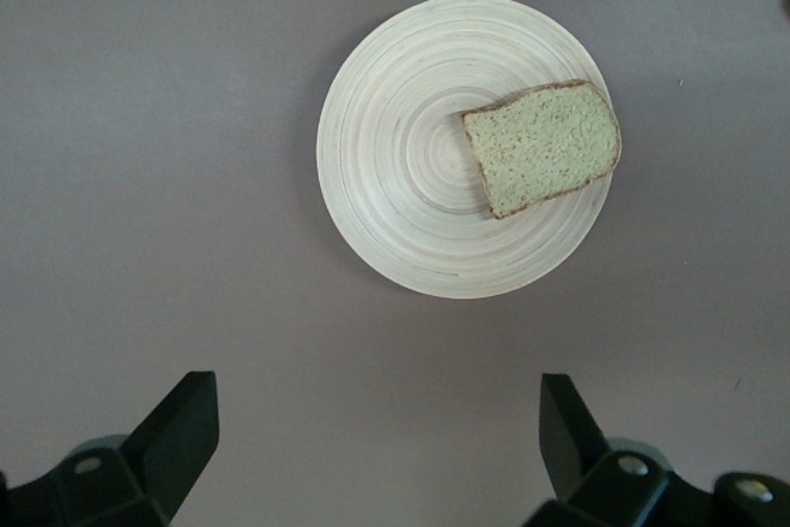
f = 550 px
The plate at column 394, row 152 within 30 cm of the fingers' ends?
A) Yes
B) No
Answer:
B)
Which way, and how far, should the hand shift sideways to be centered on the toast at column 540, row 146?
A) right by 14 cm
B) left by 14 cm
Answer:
A)
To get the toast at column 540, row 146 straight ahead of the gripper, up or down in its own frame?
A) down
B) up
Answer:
B)
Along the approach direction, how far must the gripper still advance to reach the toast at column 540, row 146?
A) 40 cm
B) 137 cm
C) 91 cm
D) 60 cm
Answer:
A)
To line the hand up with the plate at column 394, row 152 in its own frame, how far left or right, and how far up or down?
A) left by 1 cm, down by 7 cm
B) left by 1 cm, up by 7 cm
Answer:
B)
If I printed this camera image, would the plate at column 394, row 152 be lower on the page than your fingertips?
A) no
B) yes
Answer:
A)
